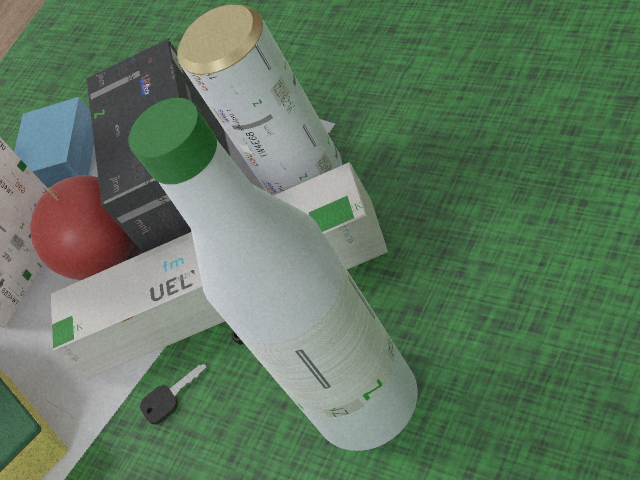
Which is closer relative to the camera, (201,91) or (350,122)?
(201,91)

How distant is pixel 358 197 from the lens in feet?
2.02

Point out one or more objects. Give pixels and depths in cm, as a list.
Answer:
- bottle (279, 284): 45.6 cm
- block (56, 141): 77.5 cm

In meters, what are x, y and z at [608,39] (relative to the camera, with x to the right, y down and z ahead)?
(0.181, -0.125, 0.668)

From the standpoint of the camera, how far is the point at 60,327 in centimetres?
64.6

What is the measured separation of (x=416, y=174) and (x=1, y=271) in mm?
284

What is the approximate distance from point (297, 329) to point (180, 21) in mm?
446

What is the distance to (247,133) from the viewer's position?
0.62 metres

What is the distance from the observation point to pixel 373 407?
0.54 metres

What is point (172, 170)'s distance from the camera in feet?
1.34

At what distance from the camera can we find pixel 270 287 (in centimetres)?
45.5

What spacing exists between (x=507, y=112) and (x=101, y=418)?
0.31m

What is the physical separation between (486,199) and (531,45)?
0.406ft

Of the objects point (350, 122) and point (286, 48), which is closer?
point (350, 122)

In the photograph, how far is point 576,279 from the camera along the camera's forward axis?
22.67 inches

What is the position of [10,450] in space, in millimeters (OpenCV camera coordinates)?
(-177, 120, 610)

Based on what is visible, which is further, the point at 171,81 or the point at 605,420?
the point at 171,81

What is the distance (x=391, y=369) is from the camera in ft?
1.77
